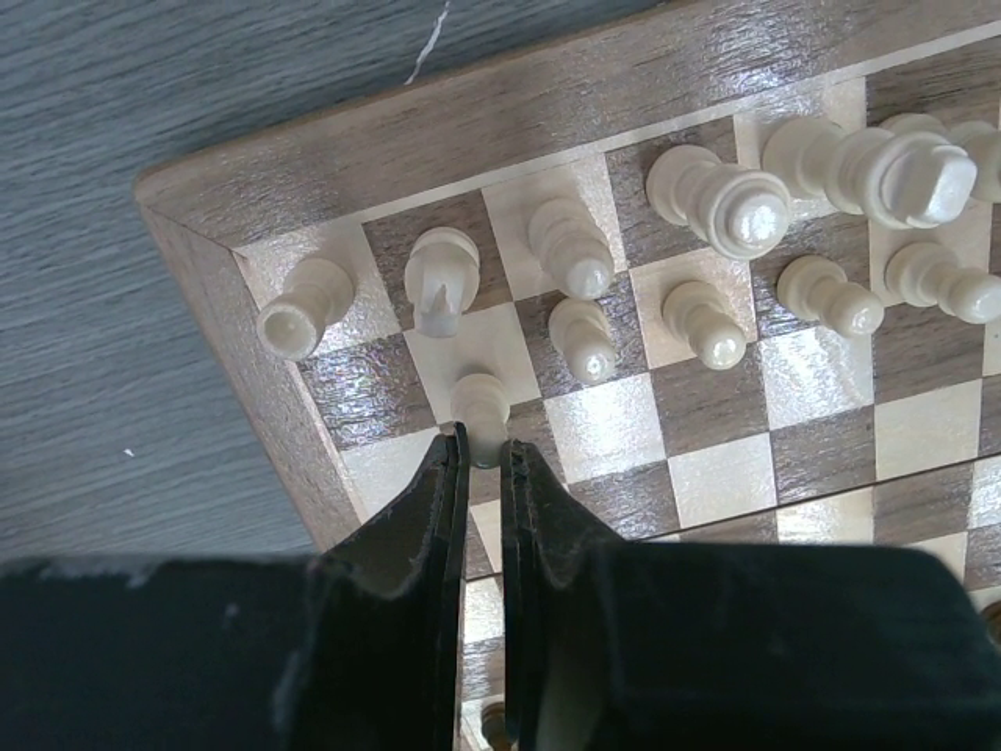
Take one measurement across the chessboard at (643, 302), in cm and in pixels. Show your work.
Actual span ≈ 18.7 cm
Opposite edges: (190, 302), (901, 302)
Span in pixels = 901 − 190 = 711 px
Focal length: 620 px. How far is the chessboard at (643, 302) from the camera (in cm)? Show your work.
Depth = focal length × actual span / span in pixels = 620 × 18.7 / 711 = 16.3 cm
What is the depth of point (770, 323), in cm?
16.4
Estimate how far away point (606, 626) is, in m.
0.033
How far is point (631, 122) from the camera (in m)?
0.141
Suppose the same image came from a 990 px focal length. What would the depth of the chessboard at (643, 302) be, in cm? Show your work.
Depth = focal length × actual span / span in pixels = 990 × 18.7 / 711 = 26.0 cm
